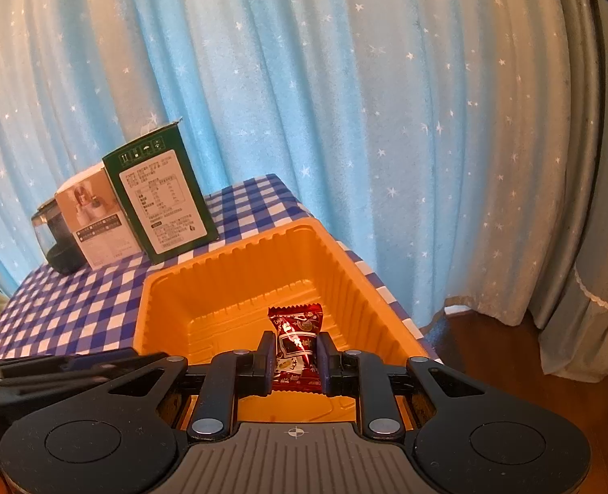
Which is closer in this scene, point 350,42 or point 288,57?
point 350,42

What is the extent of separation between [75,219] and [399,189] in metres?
0.765

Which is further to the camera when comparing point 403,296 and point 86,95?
point 403,296

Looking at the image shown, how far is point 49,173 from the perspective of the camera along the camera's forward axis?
69.2cm

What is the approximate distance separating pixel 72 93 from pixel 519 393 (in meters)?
1.717

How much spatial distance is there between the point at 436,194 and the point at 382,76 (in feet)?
1.168

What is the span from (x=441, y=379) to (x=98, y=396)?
95 millimetres

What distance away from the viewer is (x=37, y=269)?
0.622 metres

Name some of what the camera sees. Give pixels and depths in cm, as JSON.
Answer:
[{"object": "light blue curtain", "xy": [336, 108], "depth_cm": 66.5}, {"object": "orange plastic tray", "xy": [231, 286], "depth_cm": 34.2}, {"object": "dark red wrapped candy", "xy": [296, 343], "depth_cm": 13.5}]

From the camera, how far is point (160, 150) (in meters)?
0.392

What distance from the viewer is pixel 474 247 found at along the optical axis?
0.966 meters

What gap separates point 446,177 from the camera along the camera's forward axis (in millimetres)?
763

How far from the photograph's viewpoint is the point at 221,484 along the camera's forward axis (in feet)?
0.124

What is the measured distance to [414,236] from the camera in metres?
0.833

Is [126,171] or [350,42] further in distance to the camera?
[350,42]

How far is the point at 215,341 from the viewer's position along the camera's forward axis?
306 mm

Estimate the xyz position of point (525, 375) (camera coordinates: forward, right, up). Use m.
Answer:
(0.840, 0.843, -0.465)

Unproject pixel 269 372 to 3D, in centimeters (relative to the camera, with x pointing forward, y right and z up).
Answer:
(9.1, -1.1, -4.0)
